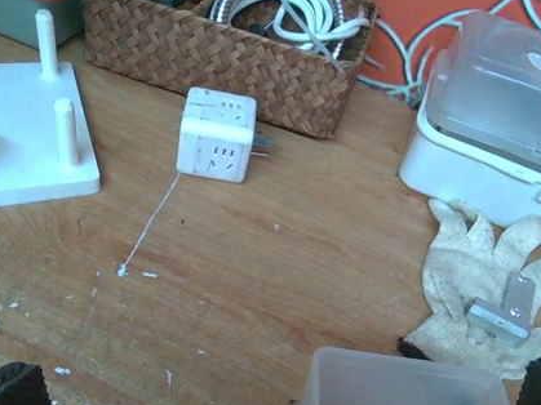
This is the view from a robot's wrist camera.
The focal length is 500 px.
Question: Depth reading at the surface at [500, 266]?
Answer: Around 42.7 cm.

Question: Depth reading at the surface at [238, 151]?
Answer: Around 40.3 cm.

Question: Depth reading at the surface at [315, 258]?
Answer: Around 39.6 cm.

